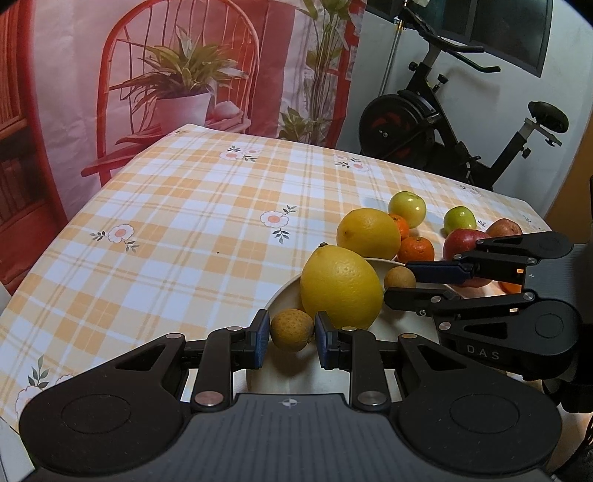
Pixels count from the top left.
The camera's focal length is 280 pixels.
the exercise bike at (445, 122) depth (from camera)	108.2 centimetres.
farther item, the white plate at (330, 378) vs the checked tablecloth at (185, 223)	The checked tablecloth.
3D dist the big lemon at (341, 286) to the exercise bike at (445, 122)	132.8 centimetres.
line length the white plate at (330, 378) to the checked tablecloth at (185, 223)	20.8 centimetres.
the small brown fruit at (291, 330) distance from viewpoint	14.7 centimetres.
point (499, 200) to the small brown fruit at (291, 330) dist	59.6 centimetres.
